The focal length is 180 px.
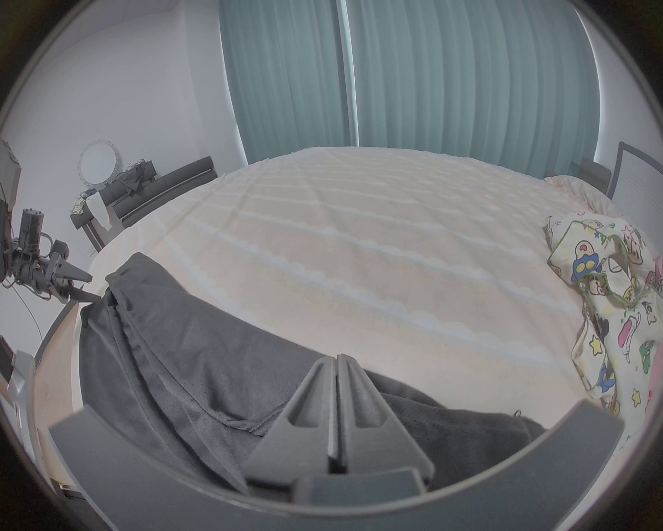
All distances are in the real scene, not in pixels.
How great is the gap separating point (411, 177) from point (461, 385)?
0.47m

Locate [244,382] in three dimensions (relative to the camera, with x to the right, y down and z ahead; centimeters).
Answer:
(-6.0, 8.2, 10.4)

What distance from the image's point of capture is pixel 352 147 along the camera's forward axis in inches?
40.32

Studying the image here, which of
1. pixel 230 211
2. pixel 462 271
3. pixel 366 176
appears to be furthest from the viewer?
pixel 366 176

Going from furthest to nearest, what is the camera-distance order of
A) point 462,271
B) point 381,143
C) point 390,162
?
1. point 381,143
2. point 390,162
3. point 462,271

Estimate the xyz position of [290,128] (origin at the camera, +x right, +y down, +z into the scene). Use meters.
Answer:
(-0.402, -1.345, 1.474)

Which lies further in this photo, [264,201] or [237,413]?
[264,201]

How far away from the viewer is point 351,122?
3.951 ft

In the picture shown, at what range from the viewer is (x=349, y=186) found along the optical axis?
0.39 m

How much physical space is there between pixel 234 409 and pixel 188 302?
0.419 feet

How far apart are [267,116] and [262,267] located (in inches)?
82.32

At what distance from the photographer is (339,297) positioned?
16.5cm

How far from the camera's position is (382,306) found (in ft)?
0.50

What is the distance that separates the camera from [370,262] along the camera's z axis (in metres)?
0.20

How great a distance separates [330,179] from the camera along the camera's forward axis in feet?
1.49

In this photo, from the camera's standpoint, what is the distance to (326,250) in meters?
0.22

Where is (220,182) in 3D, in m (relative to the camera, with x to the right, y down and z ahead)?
(-0.487, -0.364, 0.665)

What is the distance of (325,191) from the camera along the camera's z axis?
1.246 feet

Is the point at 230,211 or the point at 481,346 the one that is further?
the point at 230,211

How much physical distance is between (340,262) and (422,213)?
17.5cm

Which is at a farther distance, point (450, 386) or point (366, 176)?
point (366, 176)

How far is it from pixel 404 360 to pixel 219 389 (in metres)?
0.14

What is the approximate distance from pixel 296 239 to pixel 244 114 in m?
2.32
